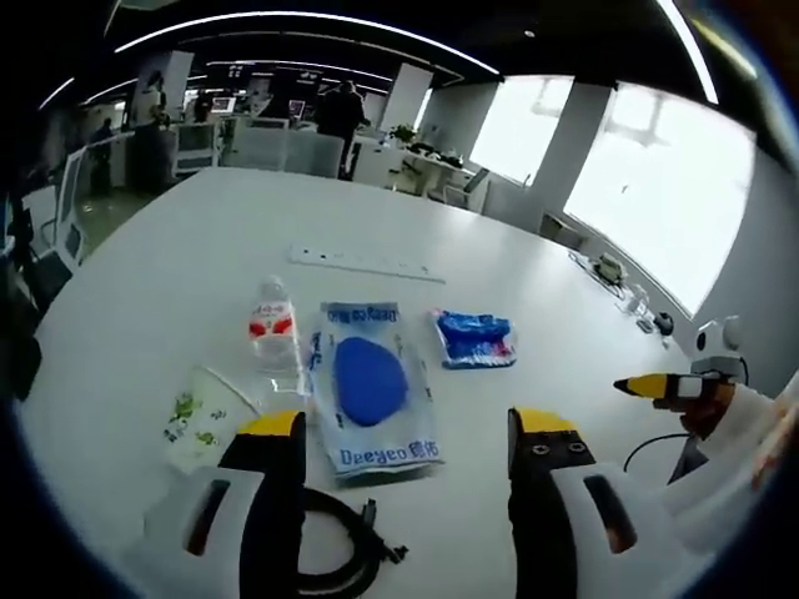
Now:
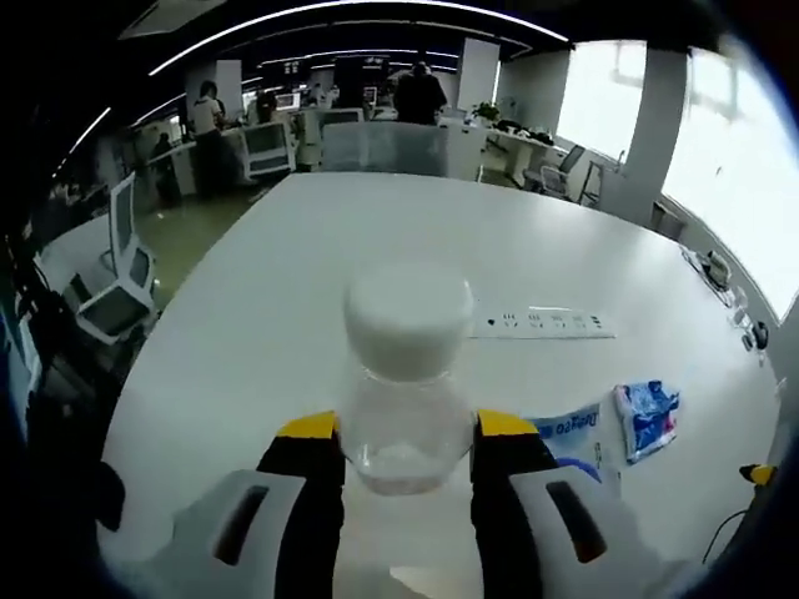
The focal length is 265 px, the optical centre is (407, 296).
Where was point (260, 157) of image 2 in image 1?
[188, 156]
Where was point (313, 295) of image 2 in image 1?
[204, 236]
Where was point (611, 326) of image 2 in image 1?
[442, 276]
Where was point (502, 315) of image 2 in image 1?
[332, 253]
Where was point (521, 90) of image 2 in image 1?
[445, 117]
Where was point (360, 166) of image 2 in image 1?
[265, 165]
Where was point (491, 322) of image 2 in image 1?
[322, 256]
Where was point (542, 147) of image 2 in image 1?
[450, 169]
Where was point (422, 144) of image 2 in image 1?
[319, 150]
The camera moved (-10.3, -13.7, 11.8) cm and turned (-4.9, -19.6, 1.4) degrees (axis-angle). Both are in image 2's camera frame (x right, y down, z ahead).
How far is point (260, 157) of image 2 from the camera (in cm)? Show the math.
Match in image 1: (188, 156)
Lens distortion: too large to triangulate
Depth by eye: about 185.5 cm
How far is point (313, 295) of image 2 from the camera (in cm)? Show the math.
Match in image 1: (204, 236)
Lens distortion: too large to triangulate
Depth by eye: about 34.7 cm
